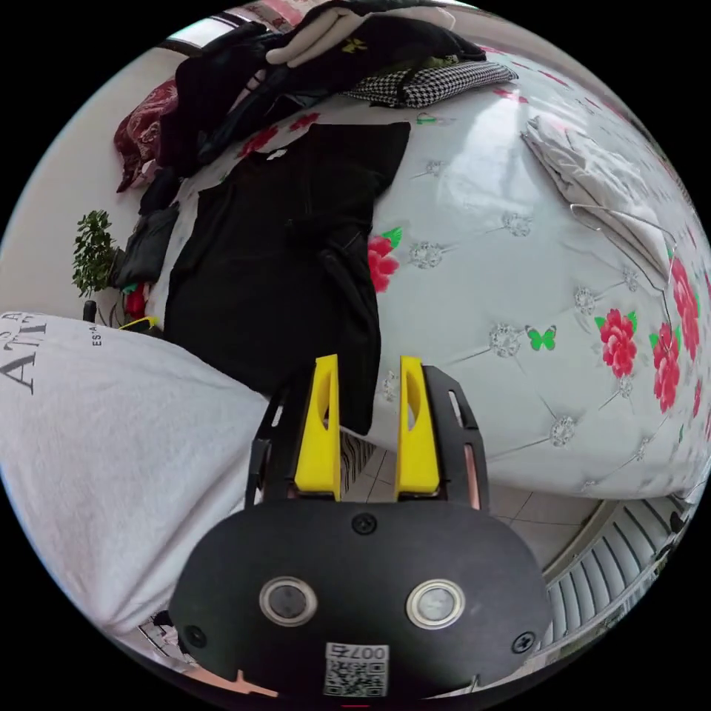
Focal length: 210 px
does point (477, 259) sit closer to the lens than point (201, 242) does
Options: Yes | No
Yes
Find the distance between point (445, 218) and the camera.
Options: 144 mm | 207 mm
207 mm
depth of point (446, 362)
Options: 55 mm | 212 mm | 28 mm | 108 mm
212 mm
Is point (429, 212) located more distant from the camera compared to point (318, 196)?
Options: No | Yes
No
the camera and point (445, 290) less than 450 mm apart?
Options: Yes | No
Yes
What is the true 3D distance from point (445, 290) to point (201, 242)?
Options: 553 mm | 361 mm
553 mm
